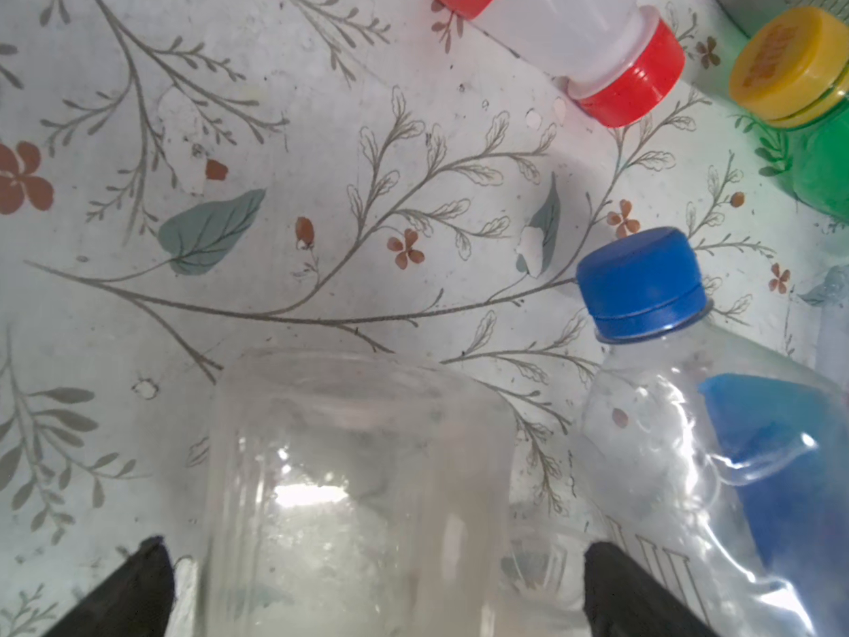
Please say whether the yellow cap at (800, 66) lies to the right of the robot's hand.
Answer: Yes
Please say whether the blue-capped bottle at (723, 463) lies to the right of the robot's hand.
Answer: Yes
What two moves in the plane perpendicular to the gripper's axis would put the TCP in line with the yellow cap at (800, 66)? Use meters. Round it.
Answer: You'd move 0.13 meters to the right and 0.09 meters up.
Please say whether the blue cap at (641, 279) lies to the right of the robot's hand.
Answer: Yes
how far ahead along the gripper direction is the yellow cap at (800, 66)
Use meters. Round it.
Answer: Estimated 0.09 meters.
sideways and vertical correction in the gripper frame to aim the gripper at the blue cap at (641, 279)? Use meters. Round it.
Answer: To center the blue cap at (641, 279) on the tool axis, the gripper moves 0.07 meters to the right and 0.04 meters up.
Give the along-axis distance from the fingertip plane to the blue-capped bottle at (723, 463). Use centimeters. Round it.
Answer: About 2 centimeters, forward only.
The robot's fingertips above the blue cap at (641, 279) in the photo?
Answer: No.
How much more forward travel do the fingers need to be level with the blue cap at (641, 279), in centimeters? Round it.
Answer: Approximately 5 centimeters.
